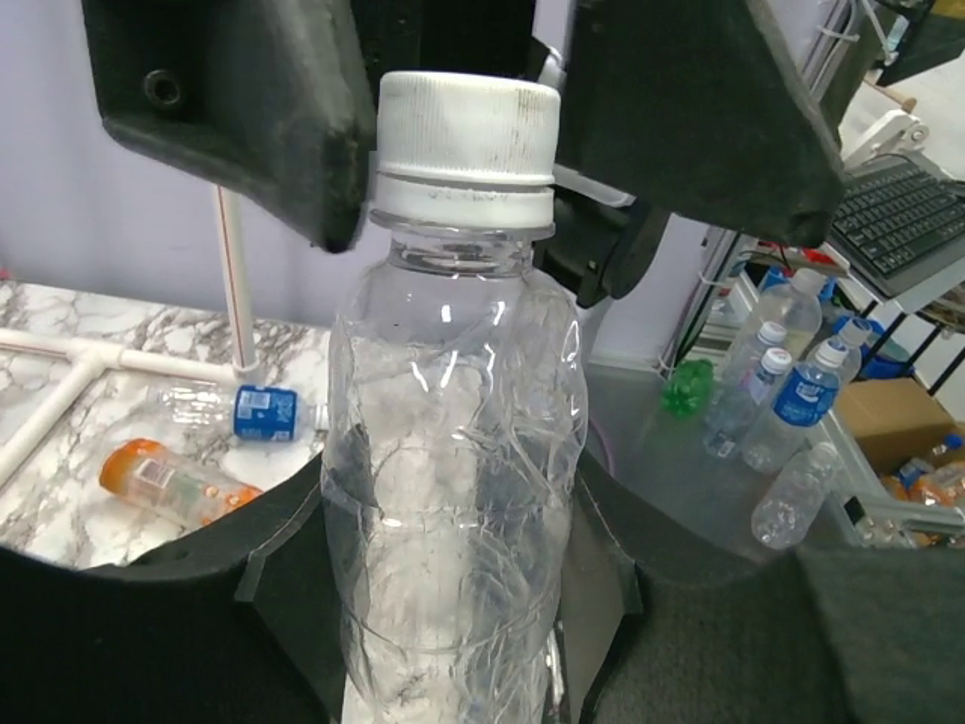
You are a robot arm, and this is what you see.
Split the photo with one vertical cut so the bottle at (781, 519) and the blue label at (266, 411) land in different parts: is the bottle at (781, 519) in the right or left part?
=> right
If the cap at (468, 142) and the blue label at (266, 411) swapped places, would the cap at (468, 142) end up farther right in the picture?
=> no
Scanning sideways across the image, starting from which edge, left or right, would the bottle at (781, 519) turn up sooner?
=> right
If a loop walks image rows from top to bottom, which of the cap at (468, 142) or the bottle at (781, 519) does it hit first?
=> the cap
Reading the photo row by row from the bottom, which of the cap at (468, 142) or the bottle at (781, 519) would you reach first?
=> the bottle
